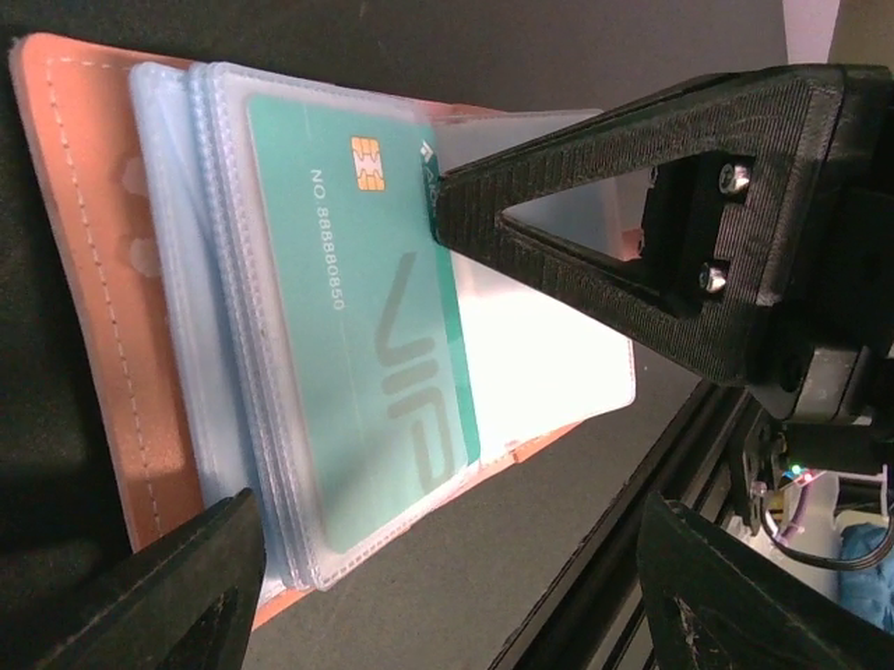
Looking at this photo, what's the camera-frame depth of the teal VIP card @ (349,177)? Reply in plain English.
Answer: The distance between the lens and the teal VIP card @ (349,177) is 11.1 centimeters.
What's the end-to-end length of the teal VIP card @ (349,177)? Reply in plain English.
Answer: The maximum extent of the teal VIP card @ (349,177) is roughly 8.5 centimeters.
